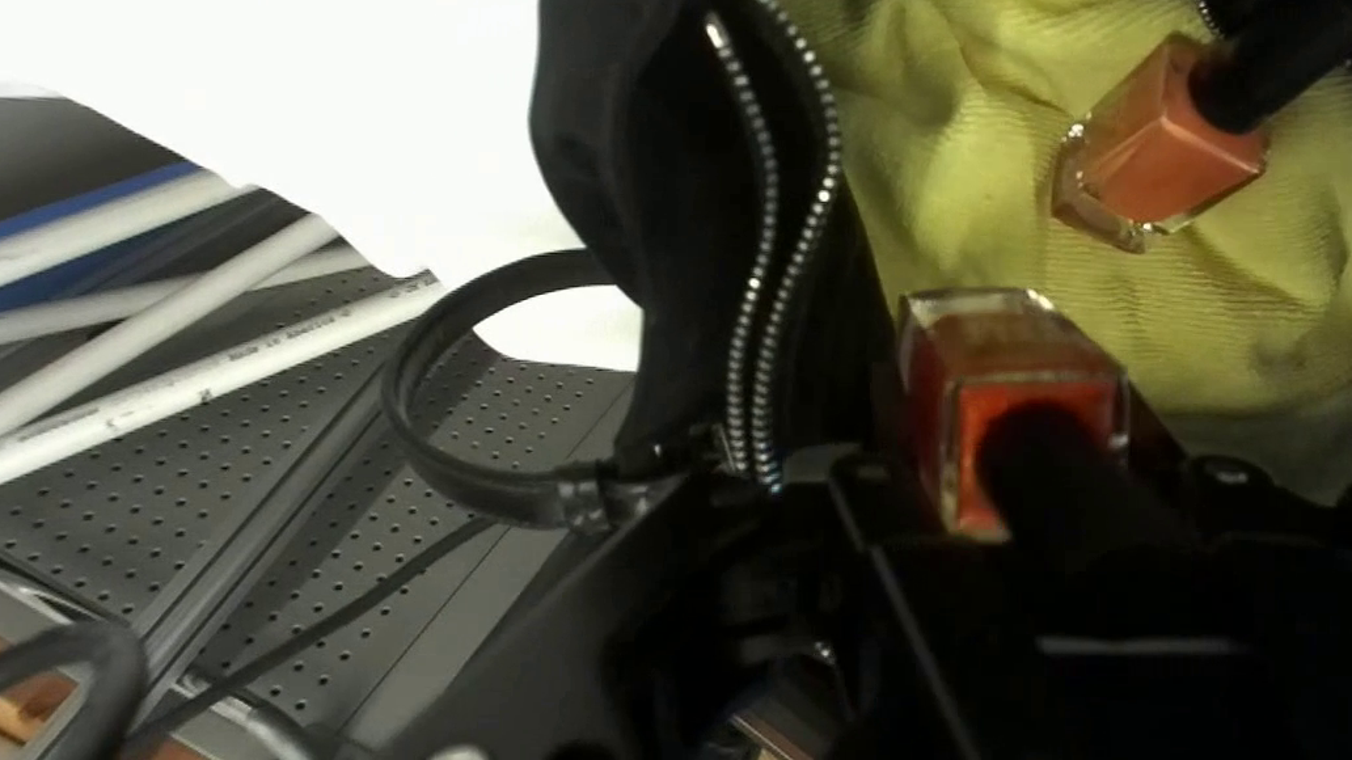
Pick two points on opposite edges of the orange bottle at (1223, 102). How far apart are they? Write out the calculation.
Actual span ≈ 3.0 cm
Edge pixels: (1165, 39), (1266, 148)
Span in pixels = √((1266 - 1165)² + (148 - 39)²) = 149 px
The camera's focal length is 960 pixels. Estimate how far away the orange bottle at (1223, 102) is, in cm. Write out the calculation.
Distance from the camera = focal length · actual span / span in pixels = 960 · 3.0 / 149 = 19.3 cm
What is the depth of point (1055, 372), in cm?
14.2
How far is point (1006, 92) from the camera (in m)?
0.232
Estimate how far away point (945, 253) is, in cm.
24.5
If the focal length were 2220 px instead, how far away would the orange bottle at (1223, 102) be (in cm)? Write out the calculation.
Distance from the camera = focal length · actual span / span in pixels = 2220 · 3.0 / 149 = 44.7 cm
